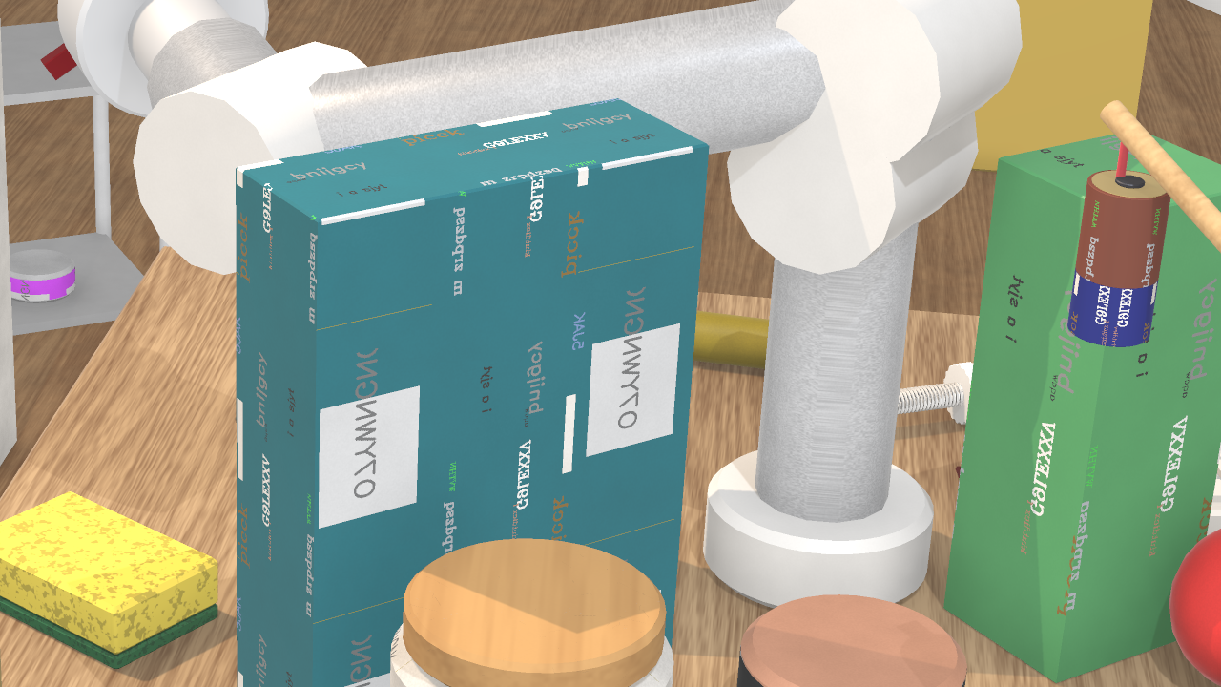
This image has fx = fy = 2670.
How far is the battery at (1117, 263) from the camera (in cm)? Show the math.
Actual span ~ 5.5 cm
Opposite edges: (1106, 346), (1131, 171)
Span in the image = sqrt((1131 - 1106)**2 + (346 - 171)**2) = 177 px
Depth = focal length * actual span / span in the image = 2670 * 5.5 / 177 = 83.0 cm
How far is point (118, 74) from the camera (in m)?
1.132
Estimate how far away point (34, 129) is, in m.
3.616
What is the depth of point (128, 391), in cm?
124.7
